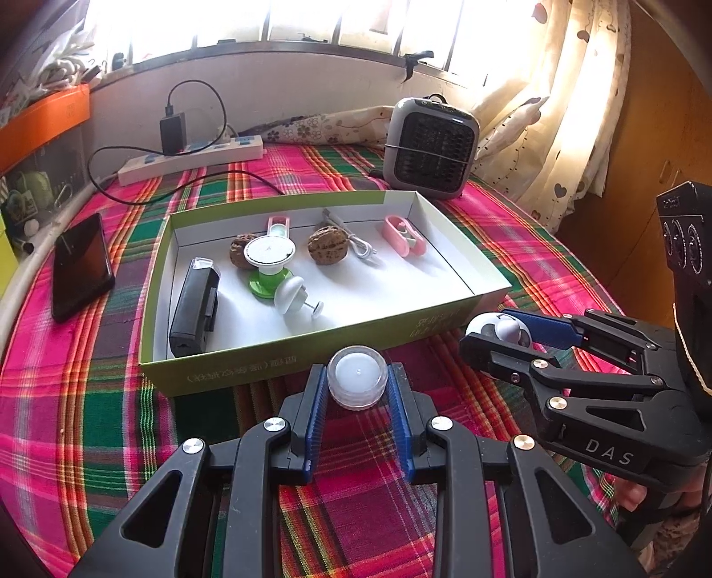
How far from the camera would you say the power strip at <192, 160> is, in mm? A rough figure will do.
326

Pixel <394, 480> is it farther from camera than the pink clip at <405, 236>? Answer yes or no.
no

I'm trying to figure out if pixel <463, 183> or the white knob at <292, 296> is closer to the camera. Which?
white knob at <292, 296>

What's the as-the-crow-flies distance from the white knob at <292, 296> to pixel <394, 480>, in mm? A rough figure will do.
117

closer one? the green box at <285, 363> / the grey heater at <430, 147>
green box

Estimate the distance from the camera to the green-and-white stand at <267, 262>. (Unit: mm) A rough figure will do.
160

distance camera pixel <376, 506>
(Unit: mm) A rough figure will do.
105

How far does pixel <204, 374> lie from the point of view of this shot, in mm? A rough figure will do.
116

